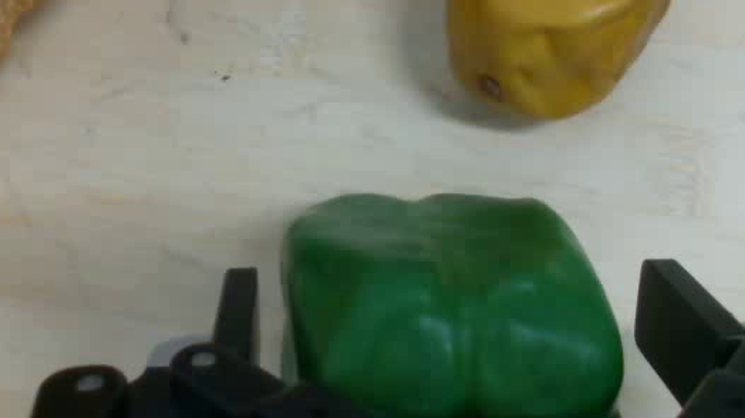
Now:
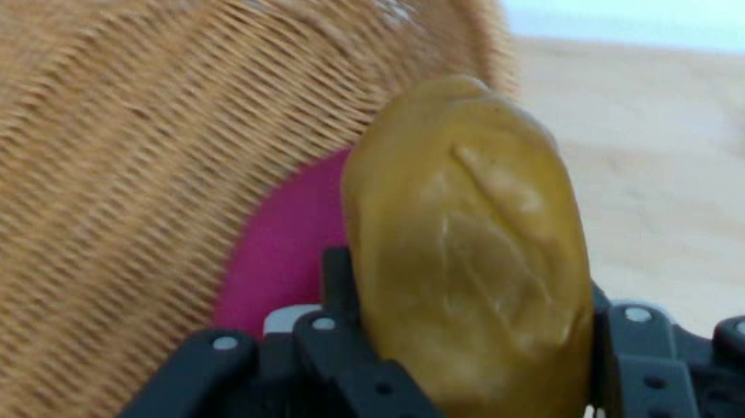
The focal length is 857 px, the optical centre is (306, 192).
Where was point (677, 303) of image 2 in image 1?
out of view
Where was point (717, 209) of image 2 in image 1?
out of view
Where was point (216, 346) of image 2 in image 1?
on the gripper
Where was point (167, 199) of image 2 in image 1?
out of view
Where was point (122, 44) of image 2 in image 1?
out of view
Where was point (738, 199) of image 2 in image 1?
out of view
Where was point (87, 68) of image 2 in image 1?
out of view
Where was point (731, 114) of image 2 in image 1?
out of view
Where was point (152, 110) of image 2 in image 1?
out of view
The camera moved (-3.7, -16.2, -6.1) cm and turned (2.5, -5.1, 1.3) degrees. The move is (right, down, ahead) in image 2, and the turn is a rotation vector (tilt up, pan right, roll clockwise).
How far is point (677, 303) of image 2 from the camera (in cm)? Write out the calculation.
In image 1: out of view, so can't triangulate
Depth by eye: about 32.5 cm
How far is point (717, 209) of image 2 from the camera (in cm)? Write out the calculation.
In image 1: out of view, so can't triangulate
Depth by eye: about 33.2 cm
